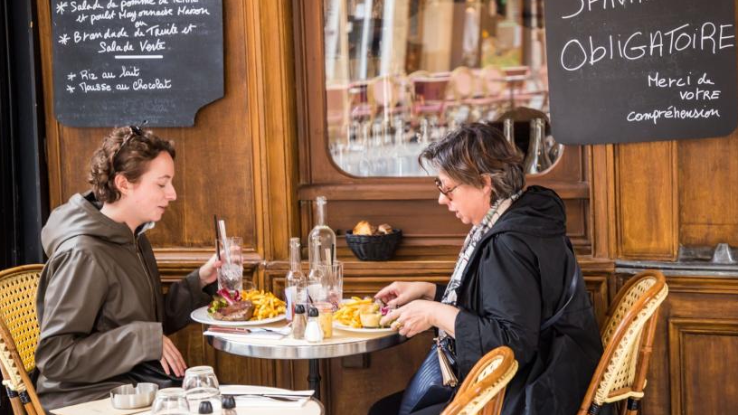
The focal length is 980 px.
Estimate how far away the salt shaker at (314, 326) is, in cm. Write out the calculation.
Edges: (312, 306), (312, 342)
Actual size ≈ 11.7 cm
Size in pixels = 342 - 306 = 36 px
Depth = focal length * actual size / size in pixels = 980 * 11.7 / 36 = 318.5 cm
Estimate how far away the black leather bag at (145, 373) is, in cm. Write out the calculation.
Edges: (116, 378), (180, 386)
Actual size ≈ 20.9 cm
Size in pixels = sqrt((180 - 116)^2 + (386 - 378)^2) = 64 px
Depth = focal length * actual size / size in pixels = 980 * 20.9 / 64 = 320.0 cm
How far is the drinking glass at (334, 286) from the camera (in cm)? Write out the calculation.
Edges: (335, 261), (335, 311)
Actual size ≈ 17.7 cm
Size in pixels = 311 - 261 = 50 px
Depth = focal length * actual size / size in pixels = 980 * 17.7 / 50 = 346.9 cm
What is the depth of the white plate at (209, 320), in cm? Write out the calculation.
Edges: (192, 312), (284, 320)
Actual size ≈ 32.1 cm
Size in pixels = sqrt((284 - 192)^2 + (320 - 312)^2) = 92 px
Depth = focal length * actual size / size in pixels = 980 * 32.1 / 92 = 341.9 cm
